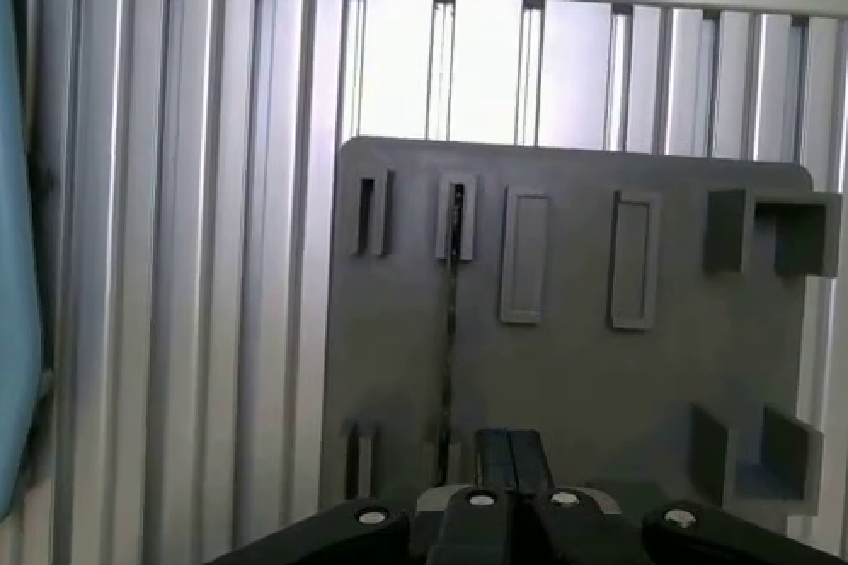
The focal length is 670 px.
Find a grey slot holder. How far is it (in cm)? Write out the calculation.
Location: (600, 325)
Opposite edges: (329, 320), (798, 347)
Size in pixels = √((798 - 329)² + (347 - 320)²) = 470 px
Real size ≈ 20.7 cm
Depth = focal length · real size / size in pixels = 670 · 20.7 / 470 = 29.5 cm
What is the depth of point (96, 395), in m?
0.297
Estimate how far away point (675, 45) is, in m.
0.298
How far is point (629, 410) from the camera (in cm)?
29.3
